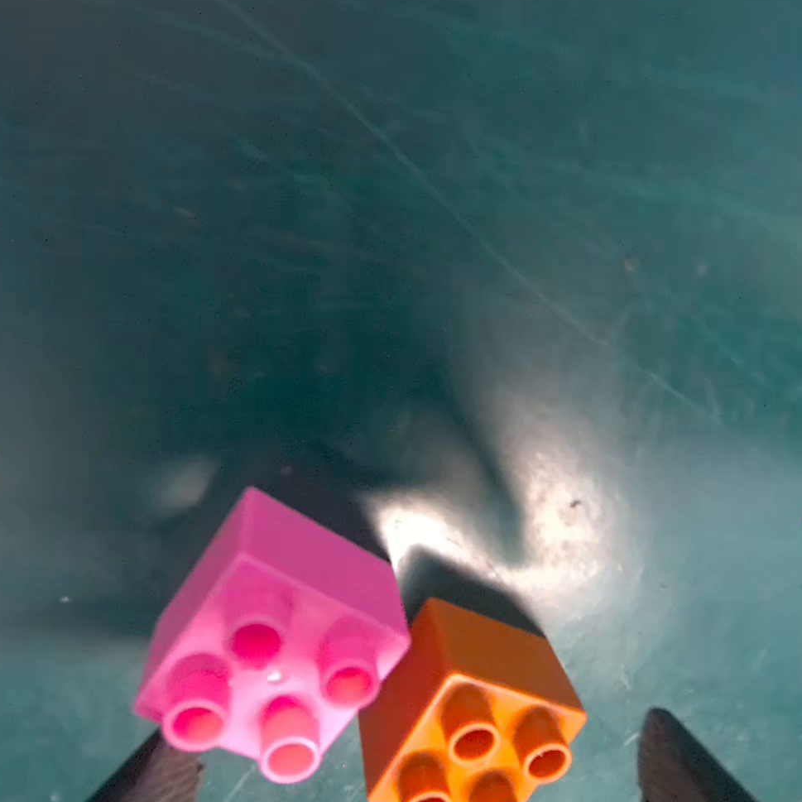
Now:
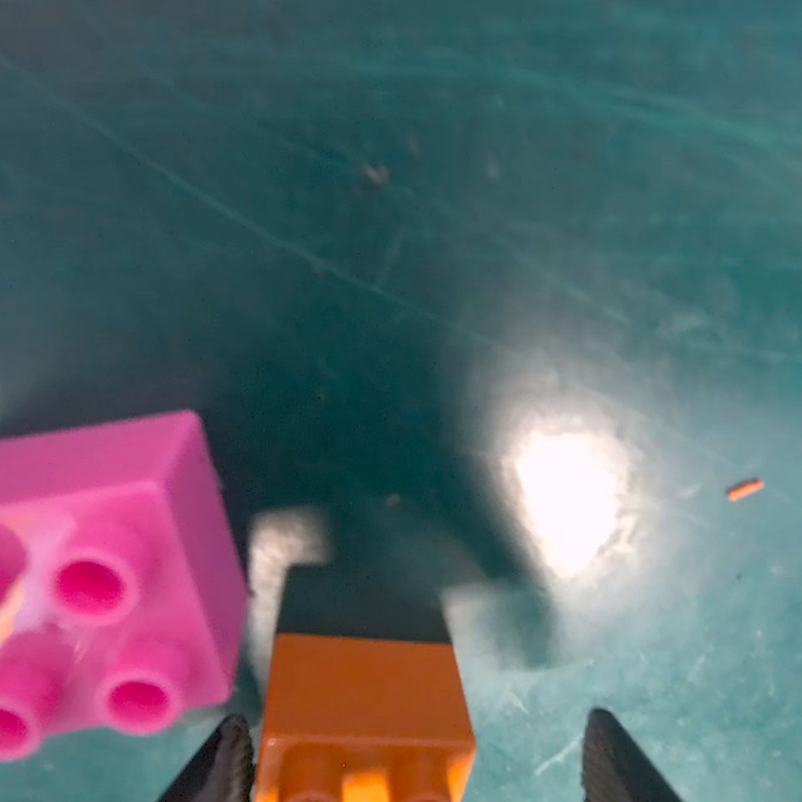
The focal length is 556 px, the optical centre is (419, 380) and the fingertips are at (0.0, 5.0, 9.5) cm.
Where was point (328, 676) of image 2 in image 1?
[477, 640]
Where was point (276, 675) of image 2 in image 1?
[439, 629]
